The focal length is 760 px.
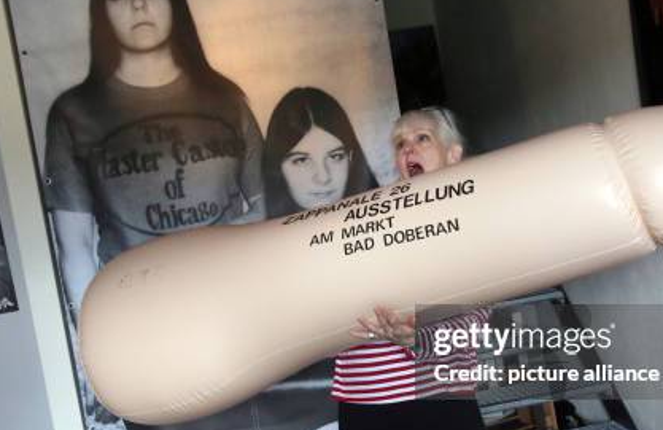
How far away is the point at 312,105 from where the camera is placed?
2.53 metres

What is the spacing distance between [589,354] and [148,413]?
2.03 meters

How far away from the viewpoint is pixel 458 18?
4264 millimetres

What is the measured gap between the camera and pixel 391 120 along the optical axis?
255 cm

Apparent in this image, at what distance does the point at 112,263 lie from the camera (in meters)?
1.49

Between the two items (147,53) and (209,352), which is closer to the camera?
(209,352)

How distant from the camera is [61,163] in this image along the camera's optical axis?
2477mm

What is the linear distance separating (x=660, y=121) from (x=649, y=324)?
1.67 m

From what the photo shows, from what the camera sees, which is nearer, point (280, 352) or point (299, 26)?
point (280, 352)

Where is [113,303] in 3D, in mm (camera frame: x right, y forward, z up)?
(-404, 1398, -164)

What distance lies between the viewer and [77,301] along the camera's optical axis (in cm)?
248

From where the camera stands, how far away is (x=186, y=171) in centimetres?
254

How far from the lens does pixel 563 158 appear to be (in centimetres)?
124

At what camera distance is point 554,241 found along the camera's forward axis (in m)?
1.25

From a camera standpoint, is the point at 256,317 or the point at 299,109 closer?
the point at 256,317

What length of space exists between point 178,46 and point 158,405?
144 cm

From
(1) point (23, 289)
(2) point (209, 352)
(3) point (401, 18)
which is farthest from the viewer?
(3) point (401, 18)

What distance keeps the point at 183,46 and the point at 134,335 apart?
54.4 inches

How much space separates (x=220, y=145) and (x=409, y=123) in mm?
1094

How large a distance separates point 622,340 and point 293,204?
54.5 inches

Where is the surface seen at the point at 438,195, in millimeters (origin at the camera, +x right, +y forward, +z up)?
(183, 1307, 34)

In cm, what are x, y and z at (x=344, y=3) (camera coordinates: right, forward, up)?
(4, 253, 69)

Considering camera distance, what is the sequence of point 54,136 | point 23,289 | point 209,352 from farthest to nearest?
point 23,289, point 54,136, point 209,352
